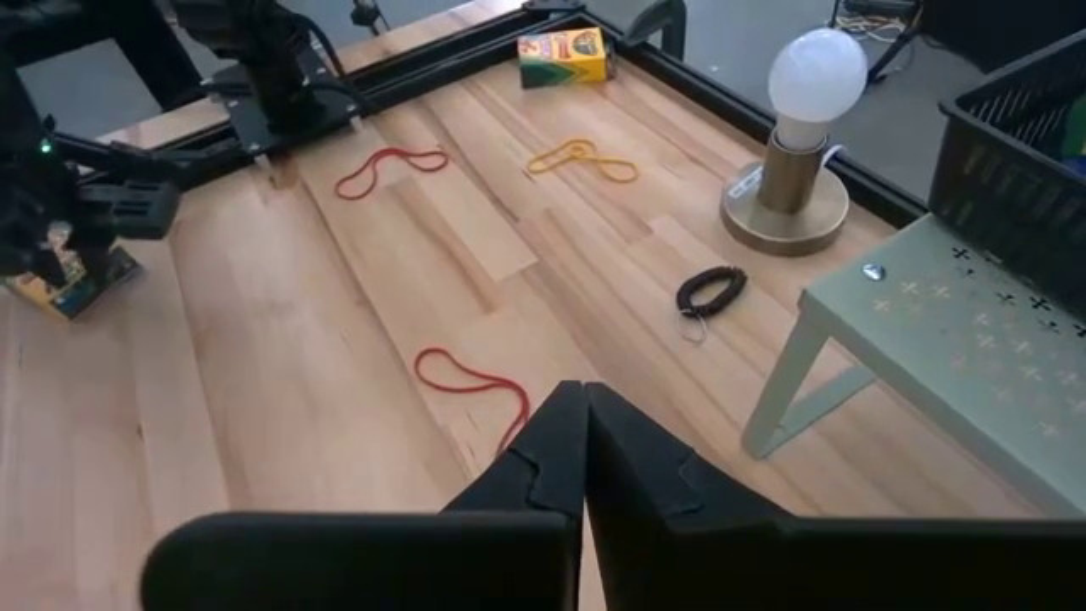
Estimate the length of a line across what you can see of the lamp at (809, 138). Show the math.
Actual span ≈ 15.5 cm
Edges: (766, 251), (849, 36)
Span in the image = √((849 - 766)² + (251 - 36)²) = 230 px
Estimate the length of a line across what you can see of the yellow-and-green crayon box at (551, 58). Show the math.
Actual span ≈ 10.6 cm
Edges: (519, 62), (612, 52)
Span in the image = √((612 - 519)² + (62 - 52)²) = 94 px
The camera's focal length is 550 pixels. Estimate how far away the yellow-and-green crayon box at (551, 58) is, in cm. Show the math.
Depth = focal length · actual span / span in the image = 550 · 10.6 / 94 = 62.0 cm
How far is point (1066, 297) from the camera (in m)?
0.20
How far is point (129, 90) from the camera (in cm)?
87.1
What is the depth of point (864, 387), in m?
0.36
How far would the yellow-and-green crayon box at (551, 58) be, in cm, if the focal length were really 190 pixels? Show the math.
Depth = focal length · actual span / span in the image = 190 · 10.6 / 94 = 21.4 cm
